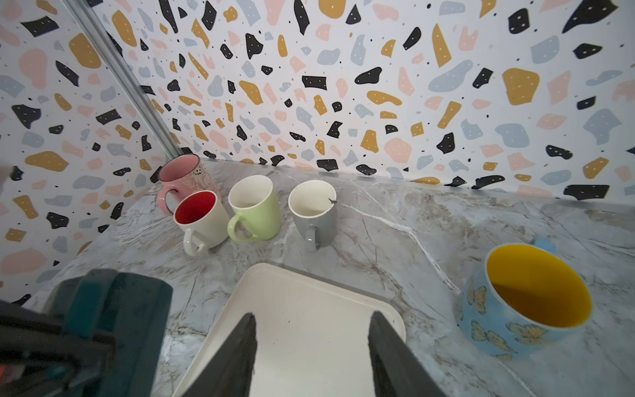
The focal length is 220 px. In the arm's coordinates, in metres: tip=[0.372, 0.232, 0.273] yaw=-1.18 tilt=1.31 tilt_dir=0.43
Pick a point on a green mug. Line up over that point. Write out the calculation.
Green mug: pixel (254, 210)
Spot straight below the gripper: below the picture
Gap right in the picture ≈ -0.127 m
Gap up in the picture ≈ 0.232 m
Picture right, in the arm's axes = (cos(yaw), sin(yaw)) = (cos(-1.18), sin(-1.18)) = (0.381, -0.925)
Picture up, in the arm's axes = (-sin(yaw), cos(yaw)) = (0.925, 0.381)
Move = gap right × picture right + gap up × picture up = -0.127 × (0.381, -0.925) + 0.232 × (0.925, 0.381) = (0.166, 0.206) m
New position = tip + move = (0.372, 0.232) + (0.166, 0.206) = (0.538, 0.438) m
Length of the move = √(0.166² + 0.206²) = 0.265 m
Lined up already (within 0.02 m)? 0.265 ≥ 0.02, so no
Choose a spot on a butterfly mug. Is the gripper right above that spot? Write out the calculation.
Butterfly mug: pixel (523, 302)
Spot straight below the gripper: below the picture
Gap right in the picture ≈ 0.230 m
Gap up in the picture ≈ 0.089 m
Picture right, in the arm's axes = (cos(yaw), sin(yaw)) = (cos(-1.18), sin(-1.18)) = (0.381, -0.925)
Picture up, in the arm's axes = (-sin(yaw), cos(yaw)) = (0.925, 0.381)
Move = gap right × picture right + gap up × picture up = 0.230 × (0.381, -0.925) + 0.089 × (0.925, 0.381) = (0.170, -0.179) m
New position = tip + move = (0.372, 0.232) + (0.170, -0.179) = (0.542, 0.053) m
Length of the move = √(0.170² + (-0.179)²) = 0.247 m
Lined up (within 0.02 m)? 0.247 ≥ 0.02, so no
